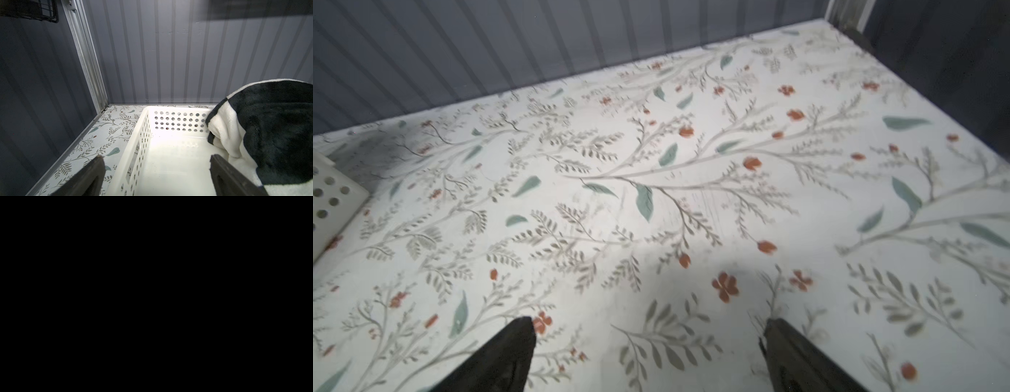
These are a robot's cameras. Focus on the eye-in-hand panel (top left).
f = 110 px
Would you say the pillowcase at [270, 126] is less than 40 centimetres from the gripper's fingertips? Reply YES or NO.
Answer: YES
